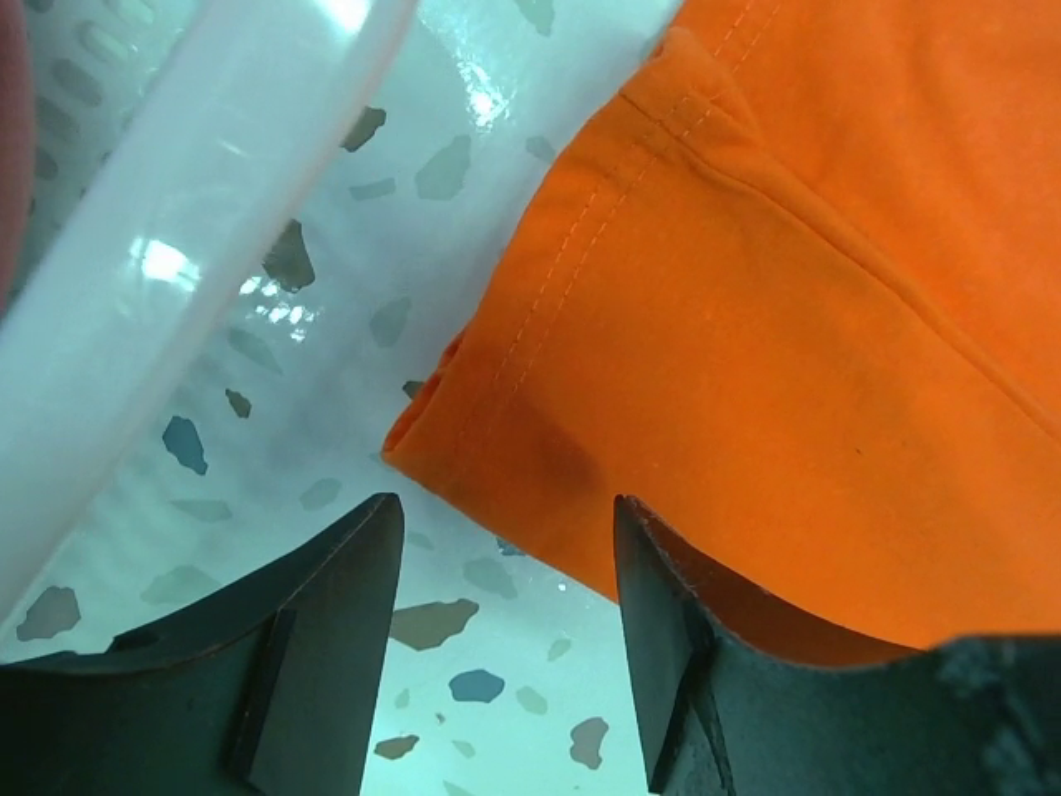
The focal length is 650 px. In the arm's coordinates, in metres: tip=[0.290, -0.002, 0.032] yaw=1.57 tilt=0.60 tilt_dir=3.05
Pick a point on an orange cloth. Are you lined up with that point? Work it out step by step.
Orange cloth: pixel (768, 315)
Where the gripper would land if lowered straight down: (503, 478)
Error right in the picture ≈ 0.067 m
Error up in the picture ≈ 0.042 m
Picture right, in the arm's axes = (cos(yaw), sin(yaw)) = (cos(1.57), sin(1.57)) = (0.001, 1.000)
Picture up, in the arm's axes = (-sin(yaw), cos(yaw)) = (-1.000, 0.001)
Move = error right * picture right + error up * picture up = 0.067 * (0.001, 1.000) + 0.042 * (-1.000, 0.001) = (-0.042, 0.067) m
Target = tip + move = (0.290, -0.002) + (-0.042, 0.067) = (0.248, 0.065) m
Length of the move = sqrt((-0.042)^2 + 0.067^2) = 0.079 m
Lined up (within 0.02 m)? 0.079 >= 0.02, so no
